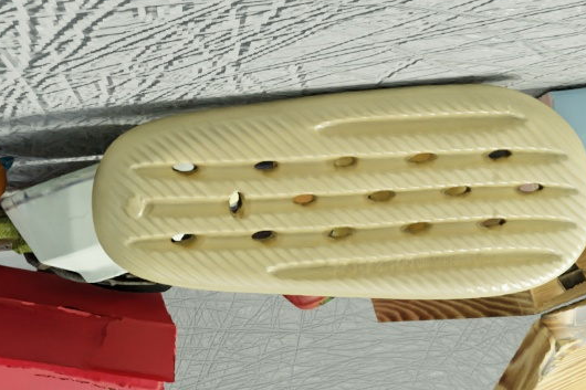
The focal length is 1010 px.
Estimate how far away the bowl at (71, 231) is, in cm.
57.5
